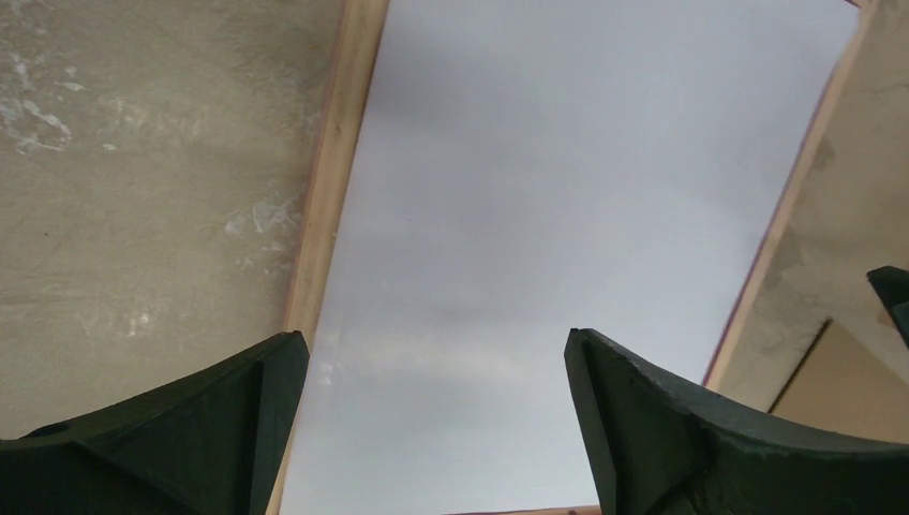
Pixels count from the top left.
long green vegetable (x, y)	not in view
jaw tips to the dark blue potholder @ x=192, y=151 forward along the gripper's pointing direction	no dark blue potholder in this image
